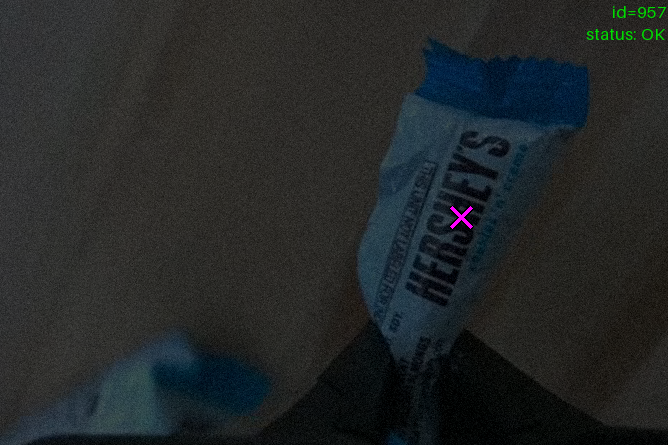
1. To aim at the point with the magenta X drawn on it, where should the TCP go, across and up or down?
Right by 0.6 centimetres and up by 3.5 centimetres
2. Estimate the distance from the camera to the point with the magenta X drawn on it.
Approximately 8.1 centimetres
